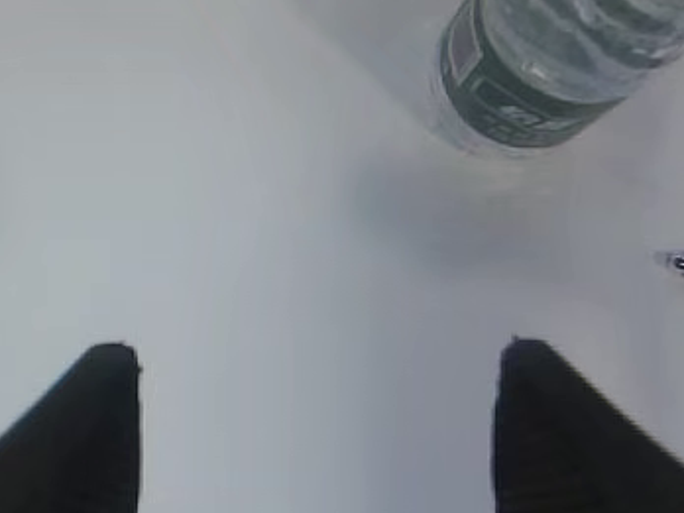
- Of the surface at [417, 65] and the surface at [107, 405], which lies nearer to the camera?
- The surface at [107, 405]
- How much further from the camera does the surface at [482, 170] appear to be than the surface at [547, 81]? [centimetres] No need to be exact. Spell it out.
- Eight centimetres
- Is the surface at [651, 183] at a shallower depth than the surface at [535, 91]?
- No
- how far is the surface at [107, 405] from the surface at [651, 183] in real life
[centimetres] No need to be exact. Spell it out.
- Thirty centimetres
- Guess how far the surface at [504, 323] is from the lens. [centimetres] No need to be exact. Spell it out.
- Thirty-five centimetres
